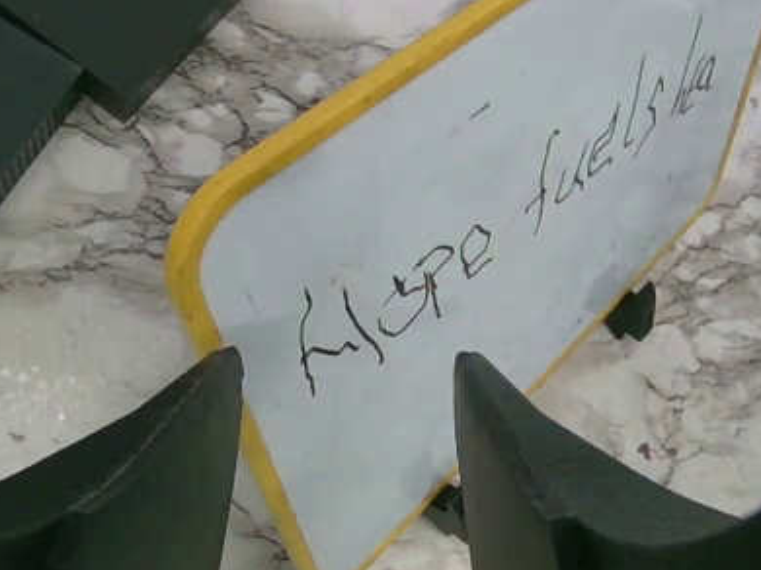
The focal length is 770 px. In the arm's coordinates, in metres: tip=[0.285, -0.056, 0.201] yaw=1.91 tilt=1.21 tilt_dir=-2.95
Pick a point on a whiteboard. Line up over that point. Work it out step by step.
Whiteboard: pixel (473, 203)
Going straight down, the gripper lands at: (284, 404)
Offset right in the image ≈ 0.050 m
Offset up in the image ≈ 0.058 m
Image right, in the arm's axes = (cos(yaw), sin(yaw)) = (cos(1.91), sin(1.91)) = (-0.333, 0.943)
Image up, in the arm's axes = (-sin(yaw), cos(yaw)) = (-0.943, -0.333)
Move = offset right × image right + offset up × image up = 0.050 × (-0.333, 0.943) + 0.058 × (-0.943, -0.333) = (-0.071, 0.028) m
New position = tip + move = (0.285, -0.056) + (-0.071, 0.028) = (0.214, -0.028) m
Distance to move = √((-0.071)² + 0.028²) = 0.076 m
Already lined up (within 0.02 m)? 0.076 ≥ 0.02, so no
